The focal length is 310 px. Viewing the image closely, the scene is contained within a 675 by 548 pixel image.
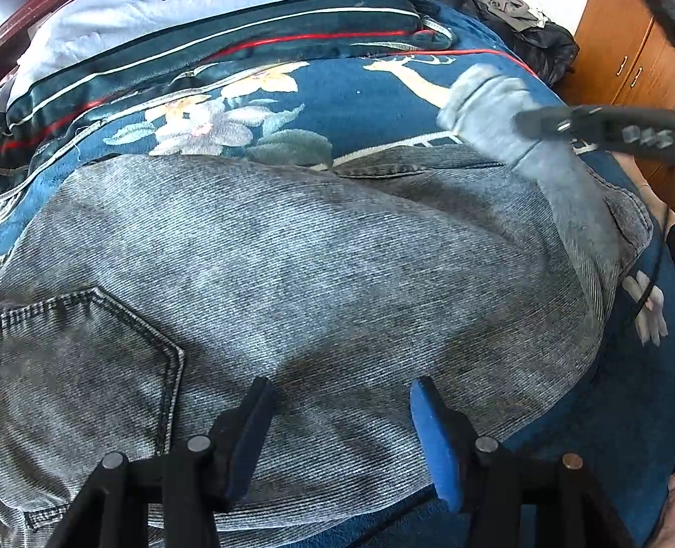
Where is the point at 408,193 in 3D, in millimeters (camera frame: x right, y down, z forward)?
(43, -50, 180)

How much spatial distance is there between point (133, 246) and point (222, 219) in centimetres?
4.7

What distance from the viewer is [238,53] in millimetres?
301

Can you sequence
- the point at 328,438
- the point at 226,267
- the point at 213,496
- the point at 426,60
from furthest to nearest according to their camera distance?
the point at 426,60
the point at 226,267
the point at 328,438
the point at 213,496

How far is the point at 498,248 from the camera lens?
0.141 metres

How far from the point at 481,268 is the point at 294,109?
0.224 m

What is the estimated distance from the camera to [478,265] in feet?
0.452

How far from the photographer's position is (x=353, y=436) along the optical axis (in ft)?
0.337

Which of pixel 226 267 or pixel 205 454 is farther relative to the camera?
pixel 226 267

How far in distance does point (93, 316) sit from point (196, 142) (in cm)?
18.9

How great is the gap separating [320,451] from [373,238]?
87 millimetres

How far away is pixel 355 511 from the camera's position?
0.280 ft

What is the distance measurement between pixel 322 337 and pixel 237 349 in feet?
0.117

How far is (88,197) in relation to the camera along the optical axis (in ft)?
0.373

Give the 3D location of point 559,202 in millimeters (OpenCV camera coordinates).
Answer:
(146, -51, 162)

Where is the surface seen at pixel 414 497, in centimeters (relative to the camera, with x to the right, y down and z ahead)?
(3.6, 10.3, 11.2)

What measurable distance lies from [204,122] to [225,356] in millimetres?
243

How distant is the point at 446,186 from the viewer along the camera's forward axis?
18.2cm

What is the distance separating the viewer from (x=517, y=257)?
0.144 meters

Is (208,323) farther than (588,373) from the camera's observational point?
No

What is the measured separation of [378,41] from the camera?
32.2 cm

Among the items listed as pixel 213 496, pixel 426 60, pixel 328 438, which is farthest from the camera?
pixel 426 60
